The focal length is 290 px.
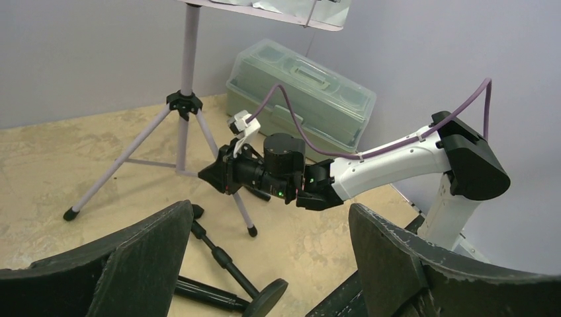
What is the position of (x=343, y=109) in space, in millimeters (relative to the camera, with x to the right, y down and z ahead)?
(155, -132, 755)

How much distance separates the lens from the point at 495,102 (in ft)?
2.311

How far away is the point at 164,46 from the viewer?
0.745m

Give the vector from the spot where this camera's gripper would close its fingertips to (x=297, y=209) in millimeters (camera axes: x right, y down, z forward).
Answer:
(41, 104, 595)

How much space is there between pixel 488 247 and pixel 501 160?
0.875 ft

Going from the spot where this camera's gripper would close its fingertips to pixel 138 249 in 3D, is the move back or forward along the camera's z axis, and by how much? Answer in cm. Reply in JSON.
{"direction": "back", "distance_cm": 5.6}

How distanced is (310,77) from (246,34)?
0.255 metres

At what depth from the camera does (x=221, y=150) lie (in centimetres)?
51.9

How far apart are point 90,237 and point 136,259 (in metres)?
0.568

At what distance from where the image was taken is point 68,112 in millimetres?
708

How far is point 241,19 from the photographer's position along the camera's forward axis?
83.2 cm

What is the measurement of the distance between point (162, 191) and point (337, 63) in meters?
0.735

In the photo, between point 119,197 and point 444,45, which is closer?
point 119,197

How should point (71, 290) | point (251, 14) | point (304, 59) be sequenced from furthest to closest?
point (304, 59) → point (251, 14) → point (71, 290)

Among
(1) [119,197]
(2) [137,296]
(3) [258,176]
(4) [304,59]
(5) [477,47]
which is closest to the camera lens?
(2) [137,296]

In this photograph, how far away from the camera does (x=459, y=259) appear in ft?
0.254

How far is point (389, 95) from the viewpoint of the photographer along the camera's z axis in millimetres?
910

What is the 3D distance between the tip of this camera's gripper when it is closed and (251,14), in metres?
0.314

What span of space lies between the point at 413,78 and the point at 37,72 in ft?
3.106

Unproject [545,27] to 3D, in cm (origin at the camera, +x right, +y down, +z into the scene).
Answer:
(55.7, -28.2, 60.4)

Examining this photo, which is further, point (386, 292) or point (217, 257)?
point (217, 257)

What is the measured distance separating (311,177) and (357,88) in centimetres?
46.4

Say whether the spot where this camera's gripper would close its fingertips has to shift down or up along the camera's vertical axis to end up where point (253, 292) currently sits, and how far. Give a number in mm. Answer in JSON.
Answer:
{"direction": "down", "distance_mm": 216}

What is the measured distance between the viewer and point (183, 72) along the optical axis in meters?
0.451

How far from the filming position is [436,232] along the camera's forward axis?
533 millimetres

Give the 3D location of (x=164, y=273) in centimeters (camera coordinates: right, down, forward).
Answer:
(-4.8, 4.5, 11.2)

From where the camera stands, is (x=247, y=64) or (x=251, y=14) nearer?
(x=251, y=14)
